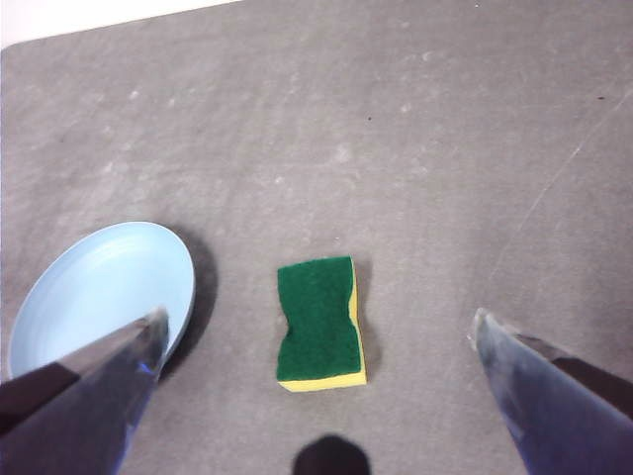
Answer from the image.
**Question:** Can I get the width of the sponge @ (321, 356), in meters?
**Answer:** 0.056 m

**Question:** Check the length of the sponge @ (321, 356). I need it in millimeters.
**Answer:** 102 mm

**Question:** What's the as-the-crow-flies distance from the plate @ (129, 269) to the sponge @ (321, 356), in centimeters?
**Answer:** 24.8 cm

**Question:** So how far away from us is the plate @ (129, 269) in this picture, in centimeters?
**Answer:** 46.8 cm

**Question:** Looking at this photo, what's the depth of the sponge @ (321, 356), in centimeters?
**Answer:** 33.6 cm

